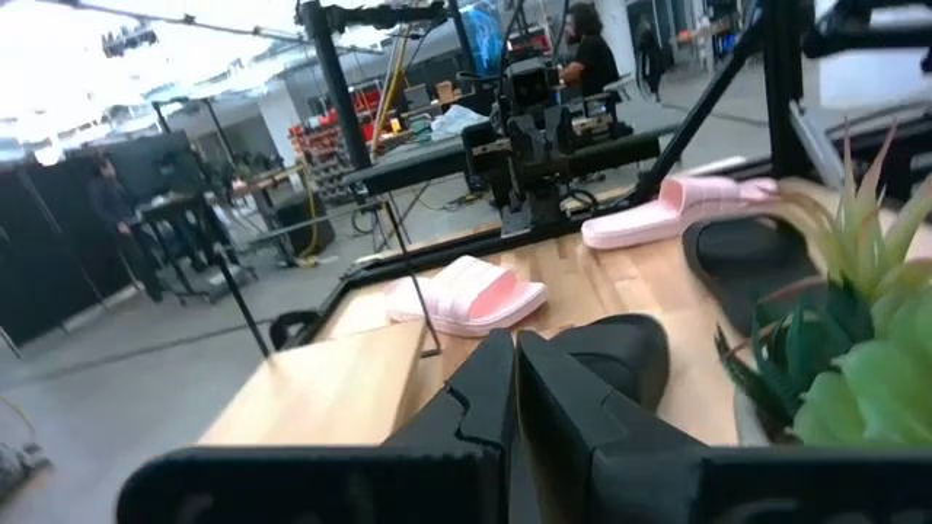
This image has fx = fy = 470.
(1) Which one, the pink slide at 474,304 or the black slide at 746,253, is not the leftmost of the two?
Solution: The black slide.
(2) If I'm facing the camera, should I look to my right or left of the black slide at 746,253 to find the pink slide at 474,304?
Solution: Right.
